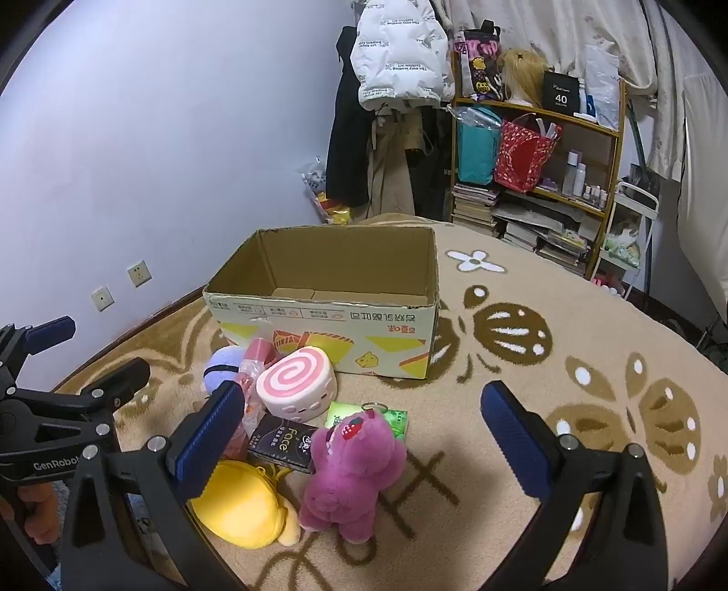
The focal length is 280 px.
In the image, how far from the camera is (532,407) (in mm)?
252

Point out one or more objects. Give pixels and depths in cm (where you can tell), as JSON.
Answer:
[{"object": "pink swirl cushion", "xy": [296, 382], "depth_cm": 25.4}, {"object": "beige patterned carpet", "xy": [546, 409], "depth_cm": 24.6}, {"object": "green tissue pack", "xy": [395, 421]}, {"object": "purple-blue plush", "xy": [223, 366], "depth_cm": 27.2}, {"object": "magenta bear plush", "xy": [351, 473], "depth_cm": 17.9}, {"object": "yellow plush", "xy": [241, 500], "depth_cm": 16.8}]

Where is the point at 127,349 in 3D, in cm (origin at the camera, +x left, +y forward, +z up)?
(41.0, 35.5, -8.3)

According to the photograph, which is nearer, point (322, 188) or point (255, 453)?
point (255, 453)

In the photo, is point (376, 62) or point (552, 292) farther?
point (376, 62)

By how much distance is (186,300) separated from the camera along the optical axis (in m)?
1.081

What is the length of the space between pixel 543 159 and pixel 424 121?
55.7 cm

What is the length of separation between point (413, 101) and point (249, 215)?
0.836m

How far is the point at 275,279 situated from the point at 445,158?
1076 millimetres

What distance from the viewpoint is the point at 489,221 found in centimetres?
107.5

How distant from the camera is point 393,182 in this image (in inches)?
45.50

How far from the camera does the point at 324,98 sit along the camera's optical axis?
1078 millimetres

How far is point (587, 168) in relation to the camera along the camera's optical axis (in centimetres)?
77.6

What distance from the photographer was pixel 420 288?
1.275ft

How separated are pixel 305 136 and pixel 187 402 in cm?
123.8

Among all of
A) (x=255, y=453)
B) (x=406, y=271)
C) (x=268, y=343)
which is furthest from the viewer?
(x=406, y=271)

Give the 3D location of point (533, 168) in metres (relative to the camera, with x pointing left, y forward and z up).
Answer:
(-0.612, 0.790, 0.481)

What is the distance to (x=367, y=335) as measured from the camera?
265 millimetres
